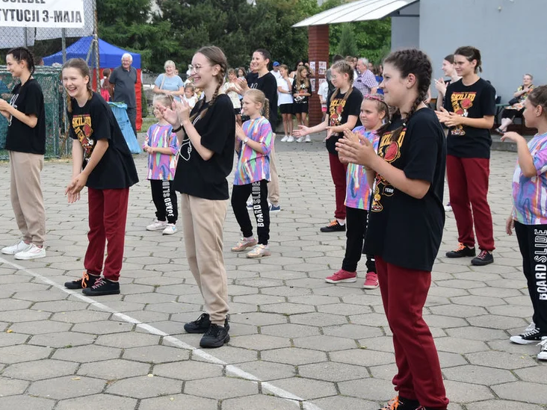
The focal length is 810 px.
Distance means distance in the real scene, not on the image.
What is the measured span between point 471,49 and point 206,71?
10.1ft

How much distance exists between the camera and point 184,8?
50874 mm

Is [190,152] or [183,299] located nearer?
[190,152]

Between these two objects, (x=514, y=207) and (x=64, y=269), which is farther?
(x=64, y=269)

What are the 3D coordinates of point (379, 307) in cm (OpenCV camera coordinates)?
(77, 74, 586)

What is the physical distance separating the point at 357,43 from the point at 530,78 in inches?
1497

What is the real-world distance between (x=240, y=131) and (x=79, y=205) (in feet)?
12.9

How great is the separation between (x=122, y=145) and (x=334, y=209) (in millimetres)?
4552

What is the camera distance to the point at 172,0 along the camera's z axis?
50861 mm

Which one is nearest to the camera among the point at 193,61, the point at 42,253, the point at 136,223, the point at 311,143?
the point at 193,61

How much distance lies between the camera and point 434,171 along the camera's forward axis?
3565 millimetres

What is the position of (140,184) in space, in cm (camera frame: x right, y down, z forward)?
(-206, -33, 1258)

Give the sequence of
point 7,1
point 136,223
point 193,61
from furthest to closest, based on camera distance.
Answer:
point 7,1 → point 136,223 → point 193,61

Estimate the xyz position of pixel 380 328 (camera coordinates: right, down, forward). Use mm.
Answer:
(702, 812, 5330)

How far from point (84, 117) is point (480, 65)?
345 cm

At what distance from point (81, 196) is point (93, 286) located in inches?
208

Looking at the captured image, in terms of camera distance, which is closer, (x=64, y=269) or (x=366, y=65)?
(x=64, y=269)

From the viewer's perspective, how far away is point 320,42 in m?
25.0

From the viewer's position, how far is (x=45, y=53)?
38.4m

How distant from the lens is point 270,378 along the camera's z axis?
445cm

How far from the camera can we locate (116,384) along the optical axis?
4.34 m

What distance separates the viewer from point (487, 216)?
7.09 meters

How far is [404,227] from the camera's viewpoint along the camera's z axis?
3622 millimetres
